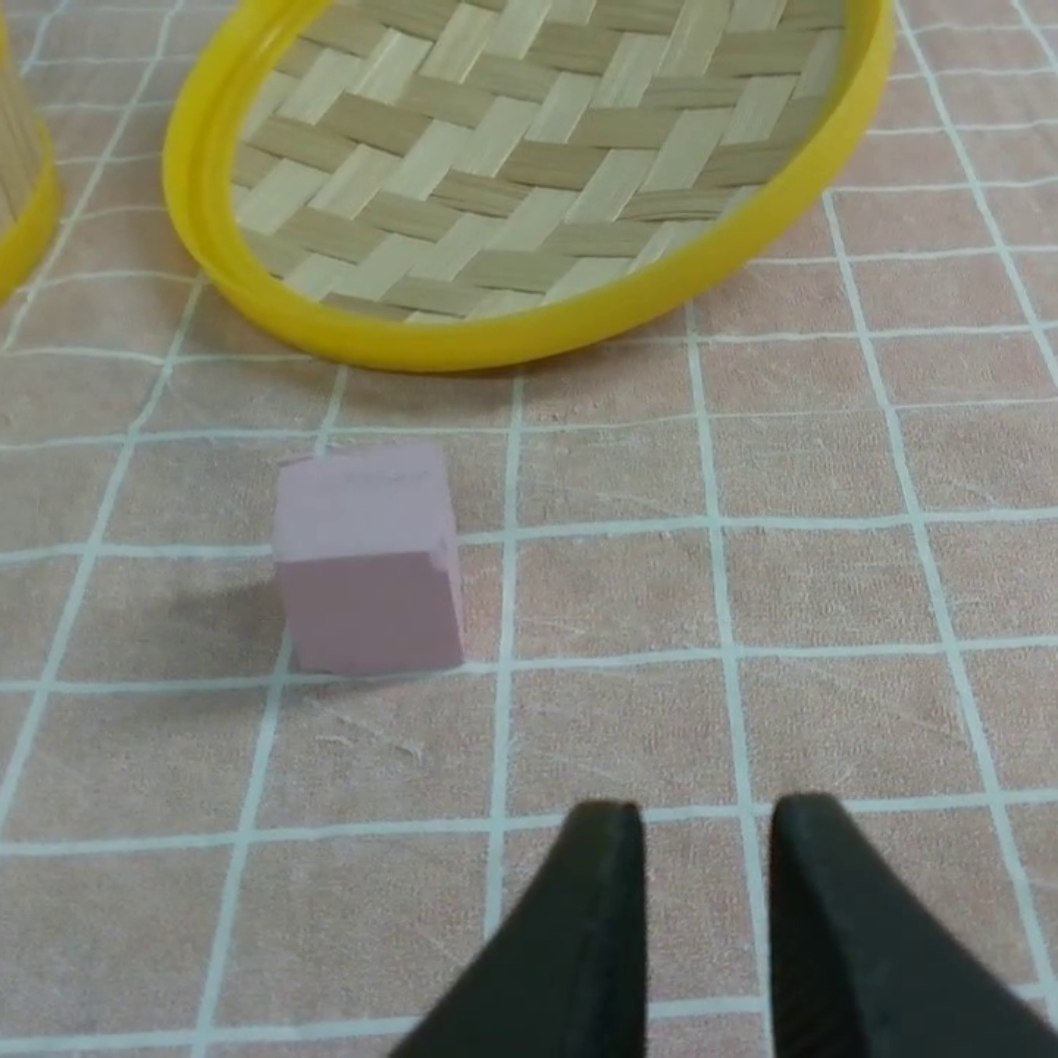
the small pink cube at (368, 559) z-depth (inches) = 10
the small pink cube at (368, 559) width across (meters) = 0.04
